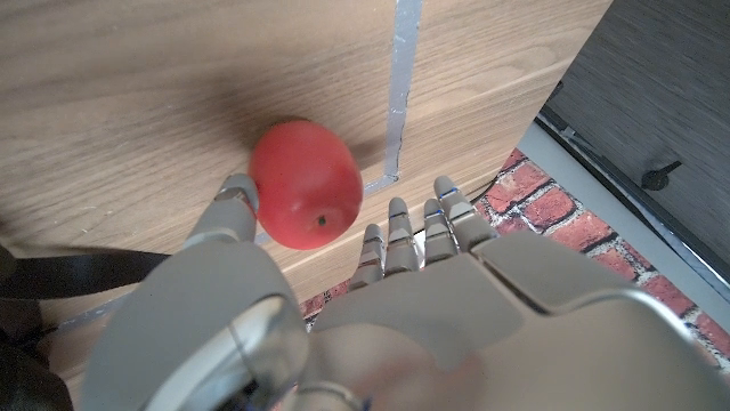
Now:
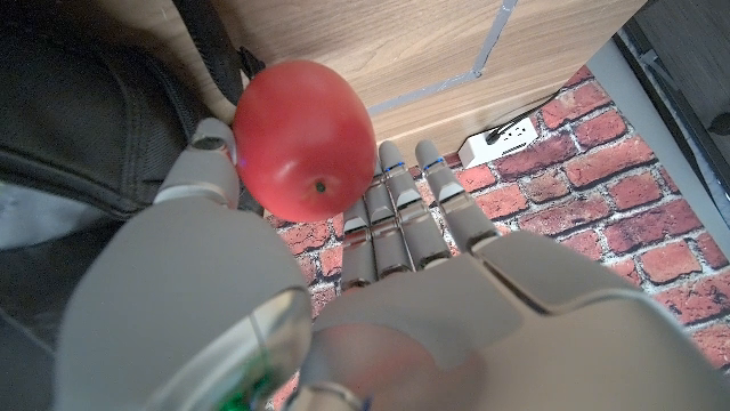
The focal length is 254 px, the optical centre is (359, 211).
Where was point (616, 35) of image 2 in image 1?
[536, 119]
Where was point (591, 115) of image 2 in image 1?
[536, 195]
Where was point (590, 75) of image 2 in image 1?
[523, 157]
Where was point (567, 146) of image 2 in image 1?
[522, 229]
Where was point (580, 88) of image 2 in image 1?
[517, 170]
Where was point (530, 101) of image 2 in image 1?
[470, 190]
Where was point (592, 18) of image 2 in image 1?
[503, 111]
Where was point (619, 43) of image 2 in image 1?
[541, 124]
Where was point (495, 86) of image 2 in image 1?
[422, 185]
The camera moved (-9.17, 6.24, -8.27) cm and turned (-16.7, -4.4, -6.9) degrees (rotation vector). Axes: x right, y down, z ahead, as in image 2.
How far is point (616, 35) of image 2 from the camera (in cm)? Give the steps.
Same point in image 1: (536, 119)
Lens distortion: small, but non-square pixels can throw off triangulation
Depth by eye ≈ 135.0 cm
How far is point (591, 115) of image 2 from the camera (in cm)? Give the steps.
Same point in image 1: (536, 195)
Lens distortion: small, but non-square pixels can throw off triangulation
Depth by eye ≈ 55.8 cm
